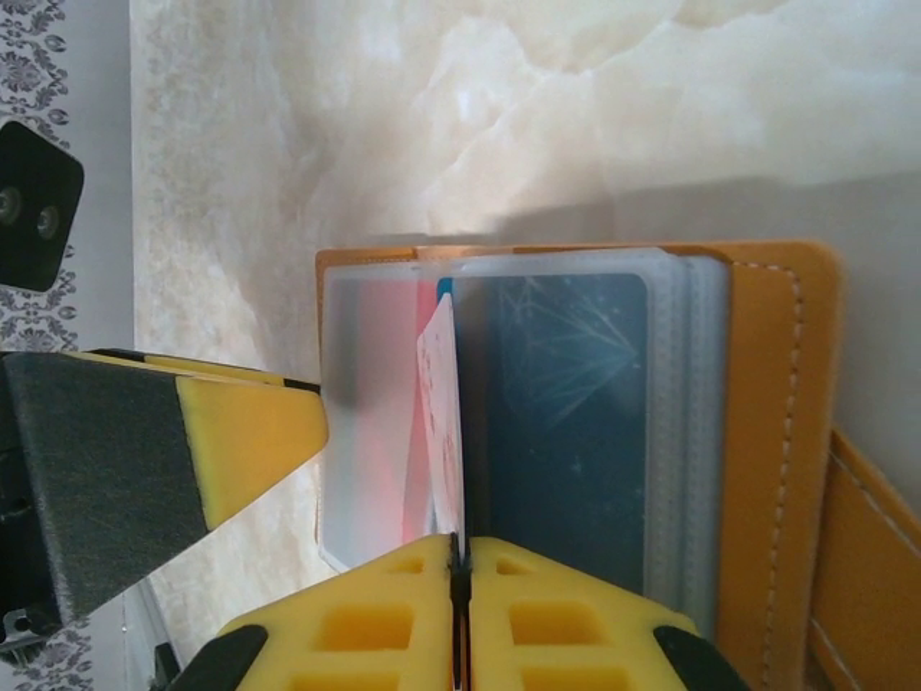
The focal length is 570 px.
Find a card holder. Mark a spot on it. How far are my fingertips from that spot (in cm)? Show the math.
Where the fingertips would meet: pixel (464, 565), depth ≈ 9.3 cm
Card holder: pixel (785, 303), depth ≈ 7.3 cm
Forward = object depth − fingertip depth = 7.3 − 9.3 = -2.0 cm
Right of the fingertips ≈ 4.1 cm
Down from the fingertips ≈ -4.2 cm
Total distance = √(forward² + right² + down²) = √((-2.0)² + 4.1² + (-4.2)²) = 6.2 cm
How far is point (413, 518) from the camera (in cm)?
14.2
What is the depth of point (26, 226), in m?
0.153
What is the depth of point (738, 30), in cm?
8.4
